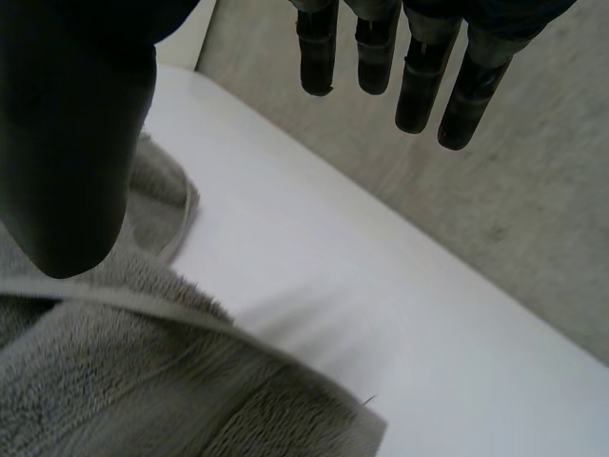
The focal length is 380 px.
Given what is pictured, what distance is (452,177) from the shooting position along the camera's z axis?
0.637 metres

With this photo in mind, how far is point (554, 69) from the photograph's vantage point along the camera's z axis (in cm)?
53.5

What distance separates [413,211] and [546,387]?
1.127 feet

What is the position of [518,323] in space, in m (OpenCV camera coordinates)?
(0.314, 0.142, 0.539)

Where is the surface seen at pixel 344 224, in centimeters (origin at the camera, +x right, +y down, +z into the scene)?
(6.5, -0.2, 55.9)

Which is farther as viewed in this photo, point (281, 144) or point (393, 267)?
point (281, 144)

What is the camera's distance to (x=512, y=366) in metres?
0.428

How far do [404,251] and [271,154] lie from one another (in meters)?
0.287

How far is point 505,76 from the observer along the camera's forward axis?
0.570m

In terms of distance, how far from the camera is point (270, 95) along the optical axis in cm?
82.9

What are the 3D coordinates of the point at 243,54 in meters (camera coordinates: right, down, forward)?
(-0.133, -0.391, 0.857)

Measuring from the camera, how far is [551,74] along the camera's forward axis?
53.8cm

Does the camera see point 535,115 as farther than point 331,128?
No

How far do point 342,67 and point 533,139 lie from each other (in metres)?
0.362

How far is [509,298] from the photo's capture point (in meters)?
0.601

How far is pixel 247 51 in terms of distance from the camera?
849 millimetres

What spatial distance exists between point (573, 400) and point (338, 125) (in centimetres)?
56.4

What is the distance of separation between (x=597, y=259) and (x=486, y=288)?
15.4cm

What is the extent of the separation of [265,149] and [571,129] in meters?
0.477

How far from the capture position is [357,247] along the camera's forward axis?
1.672ft
